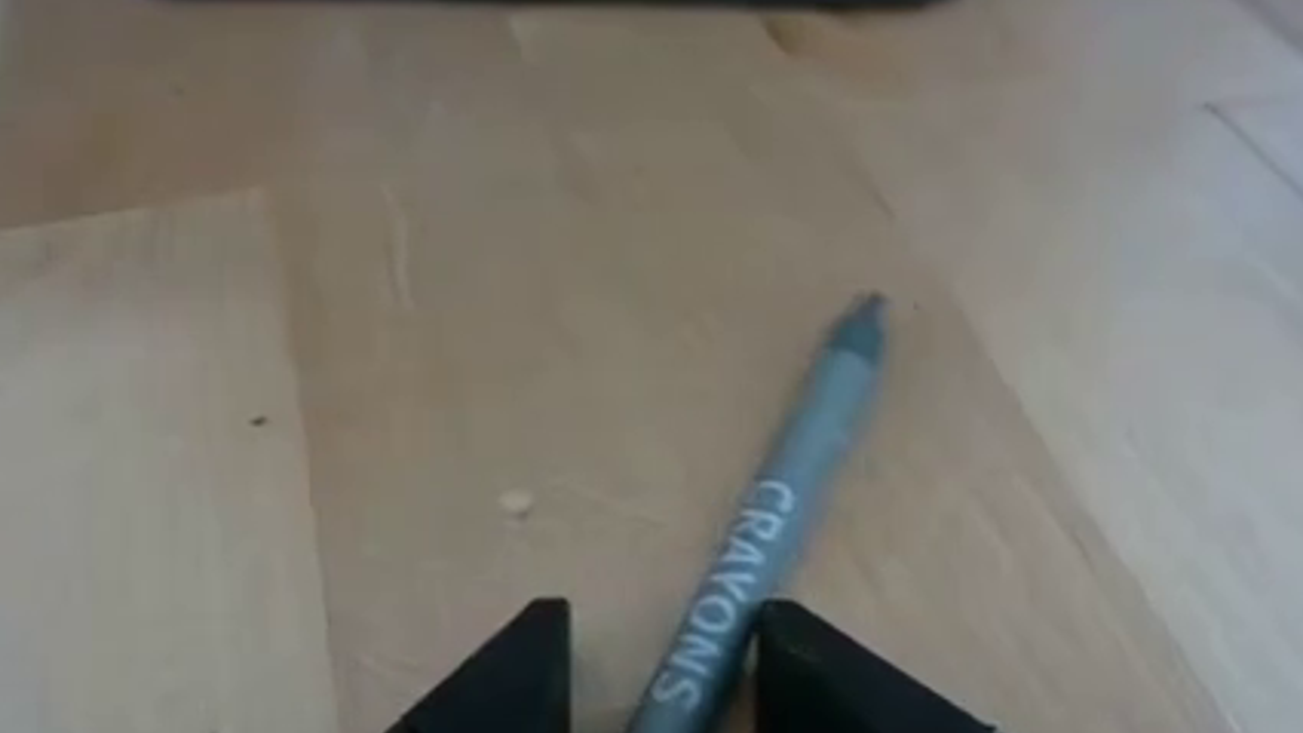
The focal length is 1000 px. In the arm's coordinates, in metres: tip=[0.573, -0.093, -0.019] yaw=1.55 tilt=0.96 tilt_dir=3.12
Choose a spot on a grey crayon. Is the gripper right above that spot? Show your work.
Grey crayon: pixel (743, 596)
Where the gripper would land: (671, 651)
Offset right in the picture ≈ 0.006 m
Offset up in the picture ≈ 0.000 m
Picture right, in the arm's axes = (cos(yaw), sin(yaw)) = (cos(1.55), sin(1.55)) = (0.021, 1.000)
Picture up, in the arm's axes = (-sin(yaw), cos(yaw)) = (-1.000, 0.021)
Move = offset right × picture right + offset up × picture up = 0.006 × (0.021, 1.000) + 0.000 × (-1.000, 0.021) = (0.000, 0.006) m
New position = tip + move = (0.573, -0.093) + (0.000, 0.006) = (0.573, -0.087) m
Length of the move = √(0.000² + 0.006²) = 0.006 m
Lined up (within 0.02 m)? 0.006 < 0.02, so yes
